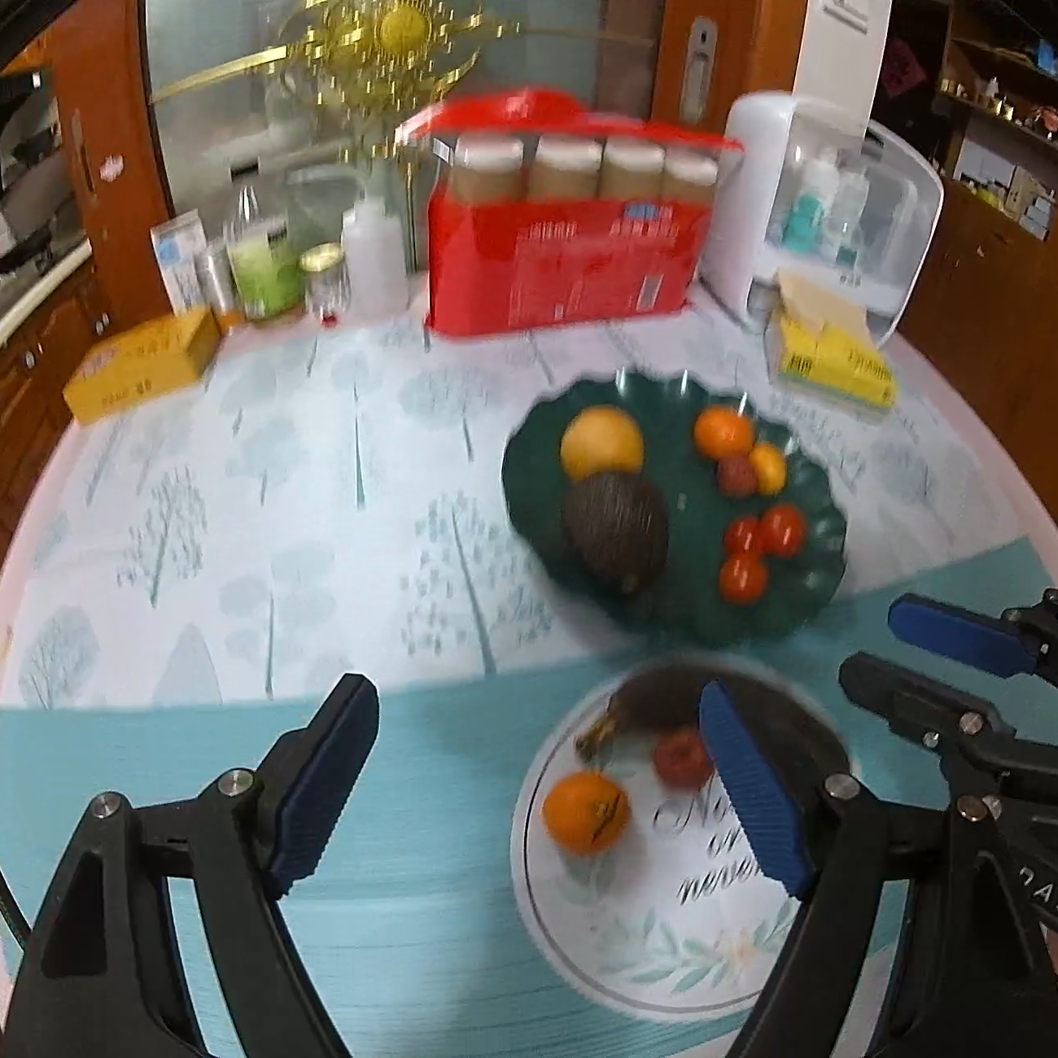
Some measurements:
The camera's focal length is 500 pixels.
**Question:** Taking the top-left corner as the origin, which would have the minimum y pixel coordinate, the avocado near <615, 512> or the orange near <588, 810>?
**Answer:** the avocado

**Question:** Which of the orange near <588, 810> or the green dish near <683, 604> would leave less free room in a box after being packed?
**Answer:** the green dish

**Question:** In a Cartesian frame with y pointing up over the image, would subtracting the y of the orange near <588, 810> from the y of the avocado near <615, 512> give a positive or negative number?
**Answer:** positive

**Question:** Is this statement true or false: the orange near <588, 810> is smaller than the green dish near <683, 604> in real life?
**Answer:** true

